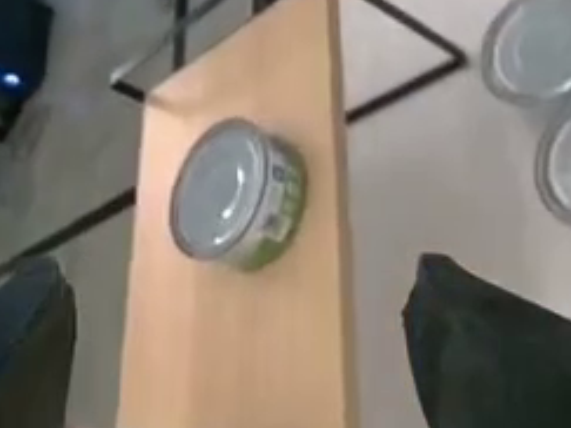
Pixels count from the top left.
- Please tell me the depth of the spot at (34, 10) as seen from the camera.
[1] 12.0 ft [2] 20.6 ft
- 1
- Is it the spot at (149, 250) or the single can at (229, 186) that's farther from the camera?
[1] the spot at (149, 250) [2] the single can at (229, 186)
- 1
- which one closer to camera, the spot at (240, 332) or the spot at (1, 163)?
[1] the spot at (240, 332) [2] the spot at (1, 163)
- 1
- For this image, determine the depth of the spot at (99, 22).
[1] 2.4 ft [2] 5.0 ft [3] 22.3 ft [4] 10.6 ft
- 4
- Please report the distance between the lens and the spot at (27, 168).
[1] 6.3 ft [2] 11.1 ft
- 2
